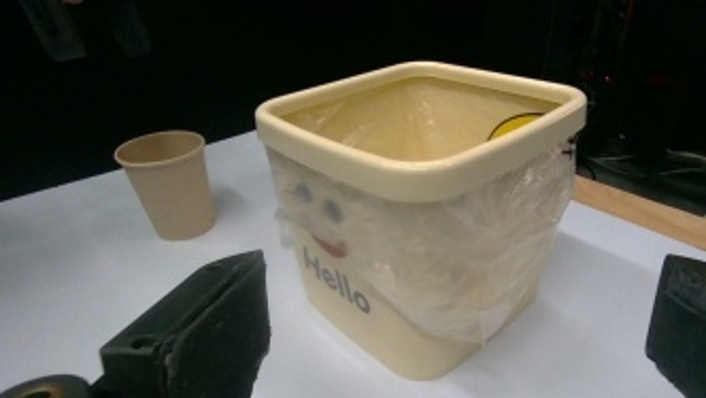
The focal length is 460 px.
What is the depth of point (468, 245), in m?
0.232
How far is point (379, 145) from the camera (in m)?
0.360
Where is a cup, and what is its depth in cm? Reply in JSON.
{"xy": [164, 184], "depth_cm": 38.9}
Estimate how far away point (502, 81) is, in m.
0.316
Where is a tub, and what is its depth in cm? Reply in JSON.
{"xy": [419, 213], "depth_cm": 21.2}
